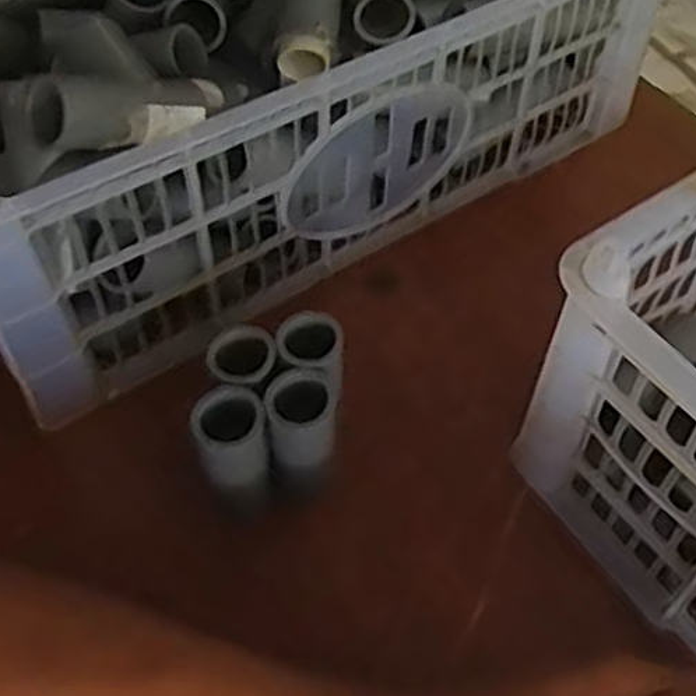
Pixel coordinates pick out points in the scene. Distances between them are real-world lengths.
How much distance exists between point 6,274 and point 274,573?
175 mm

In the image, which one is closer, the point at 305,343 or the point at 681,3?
the point at 305,343

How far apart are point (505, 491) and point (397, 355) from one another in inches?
3.51

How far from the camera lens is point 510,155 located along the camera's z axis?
513 millimetres

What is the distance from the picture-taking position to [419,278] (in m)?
0.479

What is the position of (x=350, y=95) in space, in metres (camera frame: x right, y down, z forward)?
(0.001, -0.117, 0.385)

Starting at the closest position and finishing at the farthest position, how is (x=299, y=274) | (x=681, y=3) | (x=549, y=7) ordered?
(x=549, y=7) < (x=299, y=274) < (x=681, y=3)

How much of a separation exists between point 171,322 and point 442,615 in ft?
0.624

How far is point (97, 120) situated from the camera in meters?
0.374

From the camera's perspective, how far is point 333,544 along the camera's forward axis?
1.332 ft

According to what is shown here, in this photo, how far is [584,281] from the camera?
30.0 cm

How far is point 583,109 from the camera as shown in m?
0.524

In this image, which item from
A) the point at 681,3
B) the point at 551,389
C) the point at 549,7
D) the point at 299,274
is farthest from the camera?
the point at 681,3

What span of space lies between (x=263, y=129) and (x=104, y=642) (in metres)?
0.205

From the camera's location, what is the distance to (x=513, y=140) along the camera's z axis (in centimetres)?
50.5

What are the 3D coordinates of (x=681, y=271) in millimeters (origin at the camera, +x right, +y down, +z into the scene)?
(146, -34, 366)

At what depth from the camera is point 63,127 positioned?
1.198 feet

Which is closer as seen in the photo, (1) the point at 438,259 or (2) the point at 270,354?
(2) the point at 270,354

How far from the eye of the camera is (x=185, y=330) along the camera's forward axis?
1.478 feet

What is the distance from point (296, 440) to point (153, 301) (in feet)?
0.352

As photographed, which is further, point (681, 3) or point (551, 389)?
point (681, 3)

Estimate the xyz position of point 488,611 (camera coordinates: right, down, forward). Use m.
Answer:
(0.061, 0.110, 0.383)

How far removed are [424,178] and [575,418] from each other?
17.8 cm
